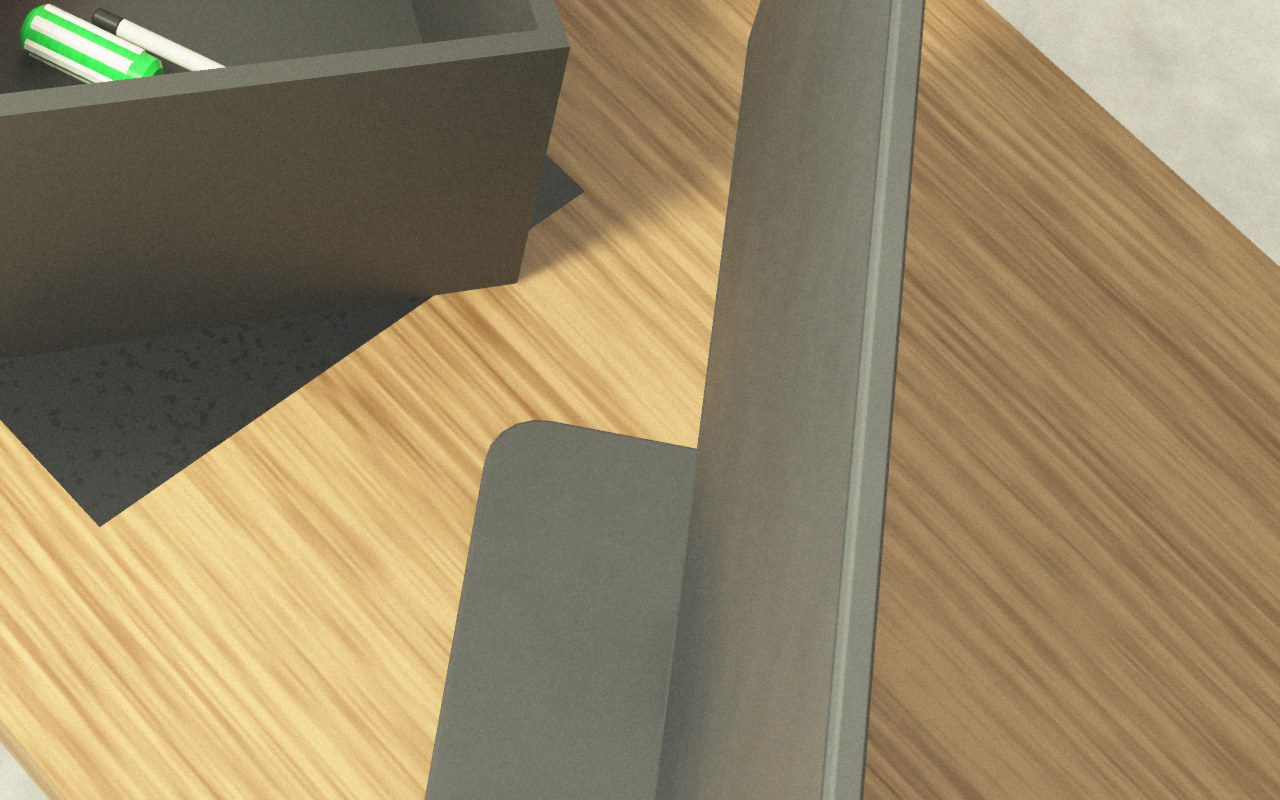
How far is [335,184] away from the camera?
42.38 inches

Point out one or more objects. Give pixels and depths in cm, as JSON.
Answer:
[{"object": "screwdriver", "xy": [83, 48], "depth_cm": 117.8}]

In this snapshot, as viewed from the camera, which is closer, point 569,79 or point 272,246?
point 272,246

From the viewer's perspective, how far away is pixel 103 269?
108.2cm

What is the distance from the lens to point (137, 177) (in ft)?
3.39

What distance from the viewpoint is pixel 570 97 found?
1.24m

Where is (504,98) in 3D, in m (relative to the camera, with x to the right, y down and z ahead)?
(-0.055, -0.122, 1.058)

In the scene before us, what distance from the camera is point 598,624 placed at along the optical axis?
108.9cm

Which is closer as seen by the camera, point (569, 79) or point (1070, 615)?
point (1070, 615)

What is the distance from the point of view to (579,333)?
117.5 centimetres

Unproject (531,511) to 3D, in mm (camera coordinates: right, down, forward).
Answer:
(-46, 48, 1111)

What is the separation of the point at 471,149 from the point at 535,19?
2.65 inches

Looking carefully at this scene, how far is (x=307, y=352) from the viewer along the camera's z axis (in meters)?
1.15

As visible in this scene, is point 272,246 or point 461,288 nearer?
point 272,246

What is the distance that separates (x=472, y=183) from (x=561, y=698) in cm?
22.1

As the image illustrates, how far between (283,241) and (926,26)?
0.38 metres

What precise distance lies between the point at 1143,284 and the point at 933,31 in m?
0.17

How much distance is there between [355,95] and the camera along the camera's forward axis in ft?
3.37
